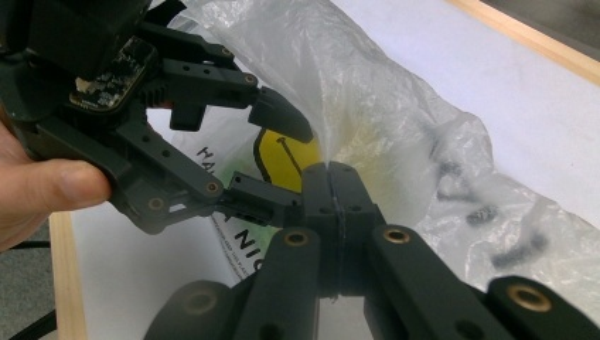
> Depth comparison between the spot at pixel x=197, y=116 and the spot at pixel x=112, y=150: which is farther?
The spot at pixel x=197, y=116
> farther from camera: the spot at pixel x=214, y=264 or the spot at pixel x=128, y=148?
The spot at pixel x=214, y=264
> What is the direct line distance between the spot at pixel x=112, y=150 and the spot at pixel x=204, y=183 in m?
0.038 m
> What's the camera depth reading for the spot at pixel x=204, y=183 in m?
0.134 m
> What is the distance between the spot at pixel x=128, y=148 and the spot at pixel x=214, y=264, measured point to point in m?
0.150 m
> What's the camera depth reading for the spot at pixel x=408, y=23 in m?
0.386 m
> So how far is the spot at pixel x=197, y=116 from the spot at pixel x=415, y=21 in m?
0.323 m
